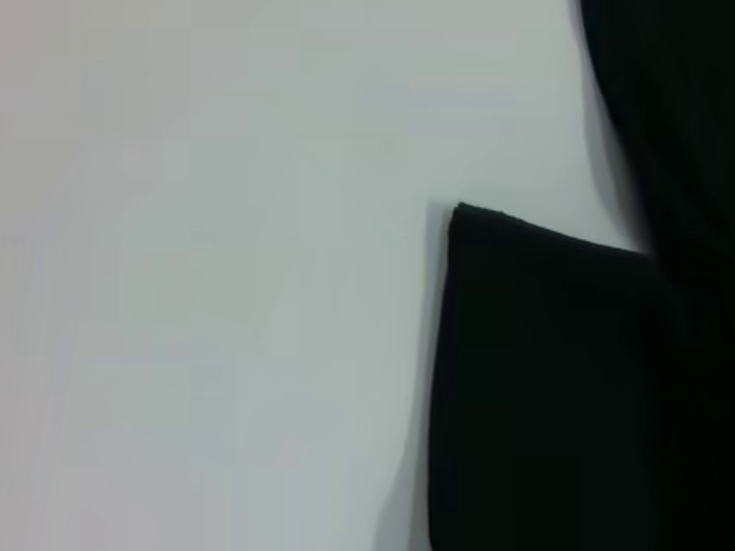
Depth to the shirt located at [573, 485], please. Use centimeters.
25.5 cm
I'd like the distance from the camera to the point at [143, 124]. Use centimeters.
24.7 cm
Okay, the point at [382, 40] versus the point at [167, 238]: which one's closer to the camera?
The point at [167, 238]
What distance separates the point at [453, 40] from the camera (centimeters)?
31.5 cm
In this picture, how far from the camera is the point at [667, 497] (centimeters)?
26.6 cm
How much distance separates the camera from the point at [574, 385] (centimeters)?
27.0 cm
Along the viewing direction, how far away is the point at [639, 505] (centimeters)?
26.1 cm
